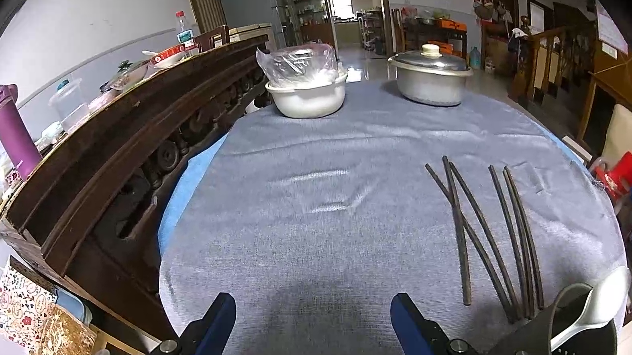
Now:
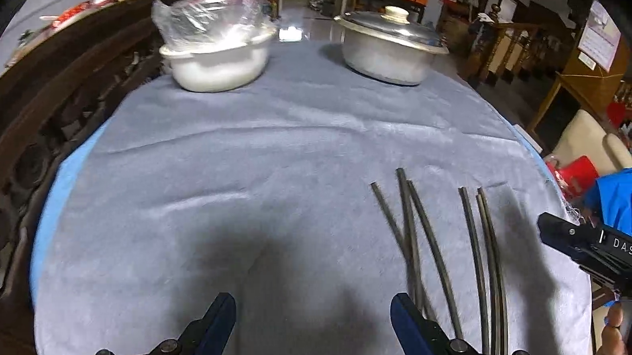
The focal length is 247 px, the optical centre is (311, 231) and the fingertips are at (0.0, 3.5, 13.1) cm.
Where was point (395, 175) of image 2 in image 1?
[441, 160]
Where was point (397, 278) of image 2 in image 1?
[445, 212]
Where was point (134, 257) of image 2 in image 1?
[268, 206]
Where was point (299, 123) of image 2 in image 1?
[374, 135]
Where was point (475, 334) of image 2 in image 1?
[508, 250]
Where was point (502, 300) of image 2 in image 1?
[527, 230]
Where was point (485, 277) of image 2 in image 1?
[511, 217]
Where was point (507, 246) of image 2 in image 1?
[529, 200]
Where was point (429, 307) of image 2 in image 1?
[469, 228]
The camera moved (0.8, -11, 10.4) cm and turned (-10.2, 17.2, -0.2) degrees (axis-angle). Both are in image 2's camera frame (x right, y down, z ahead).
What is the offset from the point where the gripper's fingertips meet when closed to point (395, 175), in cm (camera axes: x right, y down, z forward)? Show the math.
Match in image 1: (441, 160)
Lens distortion: too large to triangulate
Estimated depth ≈ 24.5 cm
Right of the camera ≈ 8.9 cm
Down from the camera ≈ -6.0 cm
Offset = (right, down, depth) - fingertips = (8.9, -6.0, 24.5) - (0.0, 3.5, 13.1) = (8.9, -9.5, 11.4) cm
Between the fingers? no
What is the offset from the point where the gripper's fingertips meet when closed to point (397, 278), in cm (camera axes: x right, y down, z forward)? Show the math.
Match in image 1: (445, 212)
Lens distortion: large, but it mostly cancels out here
Without the rotation = (445, 212) rotated by (10.2, -17.2, 0.2) degrees = (363, 171)
Disparity in y = 171 - 278 = -107 px
Pixels from centre = 171 - 231 = -60 px
Depth = (focal length · move down - pixels from centre · move ahead) / disparity = (247 · (-11) - (-60) · 10.4) / (-107) = (-2717 - (-624)) / (-107) = -2093 / (-107) = 19.6 cm
Right of the camera ≈ 7.2 cm
Down from the camera ≈ 4.0 cm
Offset = (right, down, depth) - fingertips = (7.2, 4.0, 19.6) - (0.0, 3.5, 13.1) = (7.2, 0.5, 6.5) cm
Between the fingers? no
